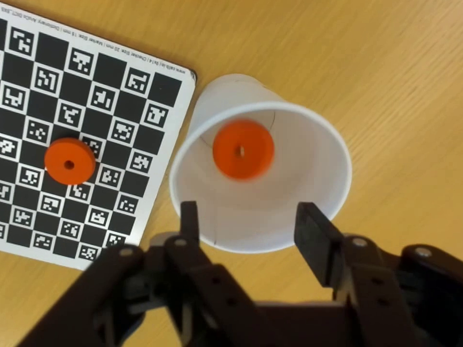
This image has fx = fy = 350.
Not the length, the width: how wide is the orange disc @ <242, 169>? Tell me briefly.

0.037m wide.

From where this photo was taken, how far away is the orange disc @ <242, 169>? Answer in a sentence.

The orange disc @ <242, 169> sits about 0.220m away.

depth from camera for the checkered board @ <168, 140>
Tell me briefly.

0.267m.

